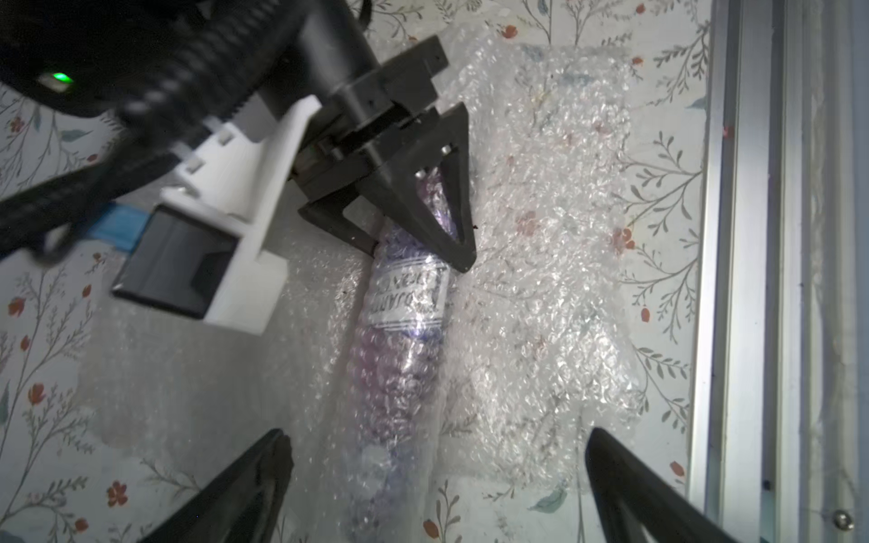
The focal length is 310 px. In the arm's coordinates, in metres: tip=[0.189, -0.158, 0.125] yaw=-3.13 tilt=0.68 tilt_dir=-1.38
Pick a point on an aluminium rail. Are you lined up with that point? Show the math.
Aluminium rail: at (752, 283)
Going straight down, the gripper lands at: (457, 385)
Gap right in the image ≈ 0.191 m
Gap up in the image ≈ 0.062 m
Image right, in the arm's axes = (cos(yaw), sin(yaw)) = (cos(-3.13), sin(-3.13)) = (-1.000, -0.012)
Image up, in the arm's axes = (-sin(yaw), cos(yaw)) = (0.012, -1.000)
Move = gap right × image right + gap up × image up = 0.191 × (-1.000, -0.012) + 0.062 × (0.012, -1.000) = (-0.190, -0.064) m
New position = tip + move = (0.189, -0.158) + (-0.190, -0.064) = (-0.001, -0.222) m
Length of the move = √((-0.190)² + (-0.064)²) = 0.200 m
Lined up (within 0.02 m)? 0.200 ≥ 0.02, so no
